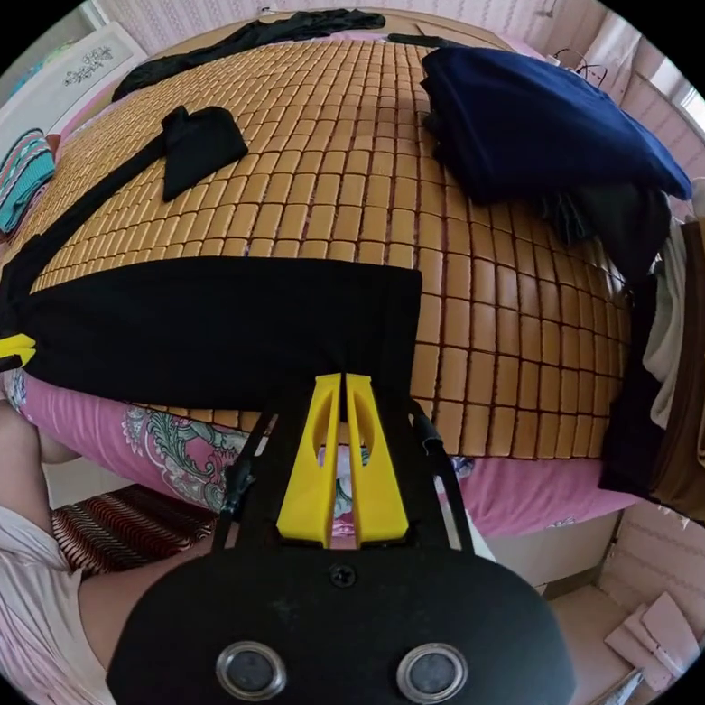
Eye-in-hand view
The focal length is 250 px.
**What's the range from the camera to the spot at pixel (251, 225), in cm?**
roughly 17.7cm

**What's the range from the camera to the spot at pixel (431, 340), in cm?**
roughly 15.8cm

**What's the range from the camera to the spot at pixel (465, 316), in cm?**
roughly 16.1cm

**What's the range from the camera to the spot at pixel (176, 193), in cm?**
roughly 18.9cm

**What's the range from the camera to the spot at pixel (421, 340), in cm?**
roughly 15.8cm

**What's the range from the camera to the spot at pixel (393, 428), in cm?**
roughly 8.6cm

